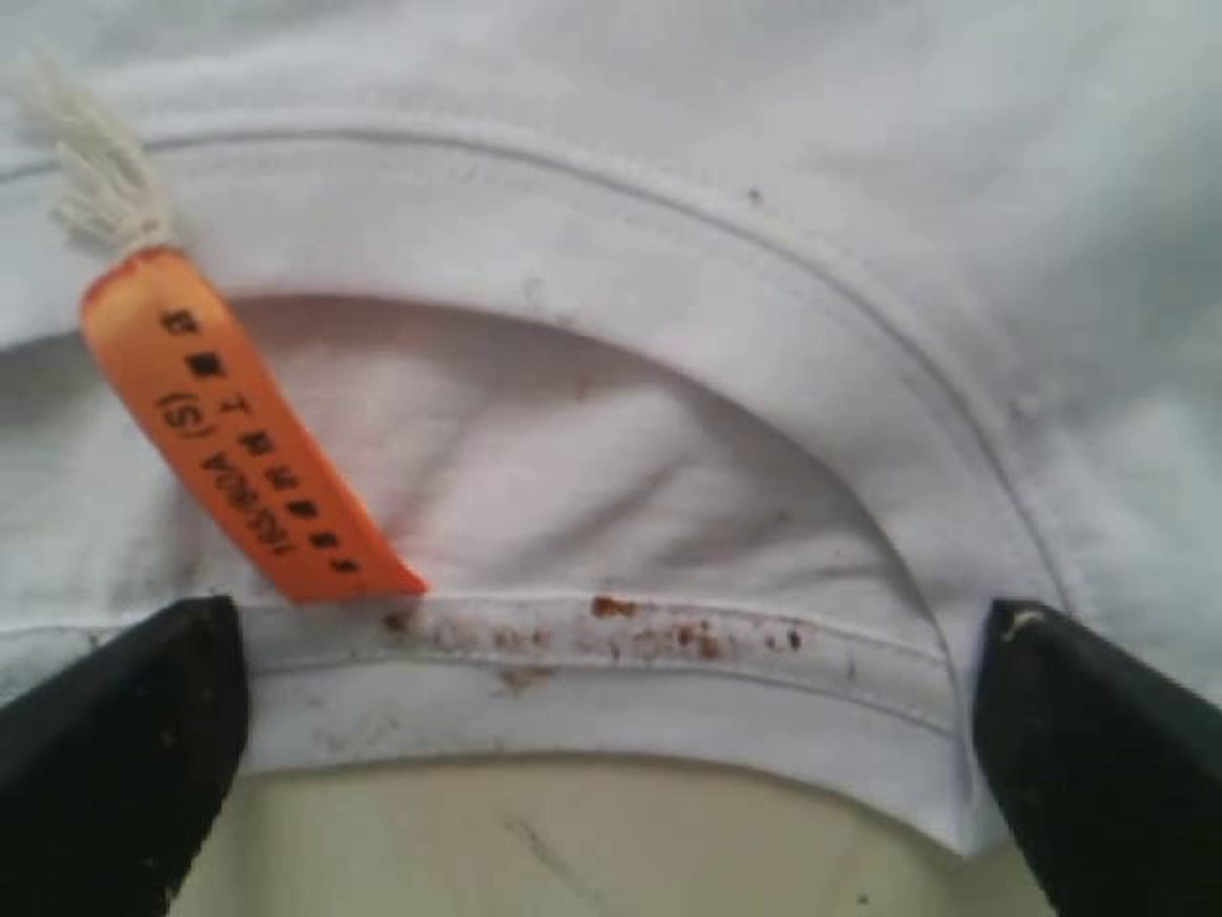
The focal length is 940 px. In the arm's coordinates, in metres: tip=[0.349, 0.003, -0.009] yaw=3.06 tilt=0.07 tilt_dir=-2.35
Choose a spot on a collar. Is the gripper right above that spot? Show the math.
Collar: pixel (631, 660)
Spot straight below the gripper: (619, 651)
Gap right in the picture ≈ 0.002 m
Gap up in the picture ≈ -0.001 m
Picture right, in the arm's axes = (cos(yaw), sin(yaw)) = (cos(3.06), sin(3.06)) = (-0.997, 0.082)
Picture up, in the arm's axes = (-sin(yaw), cos(yaw)) = (-0.082, -0.997)
Move = gap right × picture right + gap up × picture up = 0.002 × (-0.997, 0.082) + (-0.001) × (-0.082, -0.997) = (-0.002, 0.001) m
New position = tip + move = (0.349, 0.003) + (-0.002, 0.001) = (0.347, 0.004) m
Length of the move = √((-0.002)² + 0.001²) = 0.002 m
Lined up (within 0.02 m)? 0.002 < 0.02, so yes
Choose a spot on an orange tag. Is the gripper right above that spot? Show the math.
Orange tag: pixel (237, 430)
Spot straight below the gripper: (619, 651)
Gap right in the picture ≈ -0.042 m
Gap up in the picture ≈ 0.035 m
Picture right, in the arm's axes = (cos(yaw), sin(yaw)) = (cos(3.06), sin(3.06)) = (-0.997, 0.082)
Picture up, in the arm's axes = (-sin(yaw), cos(yaw)) = (-0.082, -0.997)
Move = gap right × picture right + gap up × picture up = -0.042 × (-0.997, 0.082) + 0.035 × (-0.082, -0.997) = (0.039, -0.038) m
New position = tip + move = (0.349, 0.003) + (0.039, -0.038) = (0.388, -0.035) m
Length of the move = √(0.039² + (-0.038)²) = 0.054 m
Lined up (within 0.02 m)? 0.054 ≥ 0.02, so no
